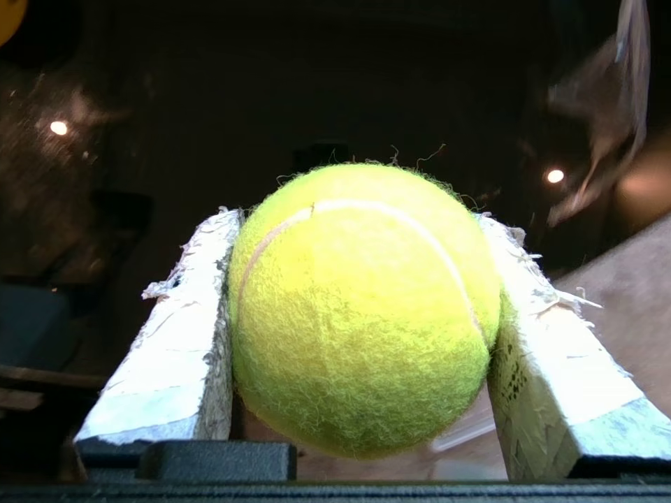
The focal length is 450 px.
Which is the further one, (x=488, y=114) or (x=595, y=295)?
(x=595, y=295)

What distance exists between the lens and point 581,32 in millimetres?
224

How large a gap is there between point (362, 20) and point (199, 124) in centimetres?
9.8

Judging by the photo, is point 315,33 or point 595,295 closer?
point 315,33

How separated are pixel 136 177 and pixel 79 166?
0.102 feet

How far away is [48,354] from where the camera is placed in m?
0.26

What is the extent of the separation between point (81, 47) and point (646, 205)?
1.011 ft

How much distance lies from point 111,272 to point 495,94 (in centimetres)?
22.7

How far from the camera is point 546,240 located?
0.25m

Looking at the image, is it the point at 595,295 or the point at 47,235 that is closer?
the point at 47,235

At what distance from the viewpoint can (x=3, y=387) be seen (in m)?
0.49

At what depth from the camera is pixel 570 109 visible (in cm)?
23.4

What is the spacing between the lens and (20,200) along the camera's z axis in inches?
9.24

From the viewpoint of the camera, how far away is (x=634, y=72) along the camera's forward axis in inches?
8.99

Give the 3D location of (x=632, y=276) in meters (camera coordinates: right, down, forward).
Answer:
(0.453, 0.038, 0.701)

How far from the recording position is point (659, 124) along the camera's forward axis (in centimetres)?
23.7

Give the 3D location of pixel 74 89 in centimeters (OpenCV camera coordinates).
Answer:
(-13.6, -8.4, 22.6)

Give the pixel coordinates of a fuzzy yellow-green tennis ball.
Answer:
(360, 308)
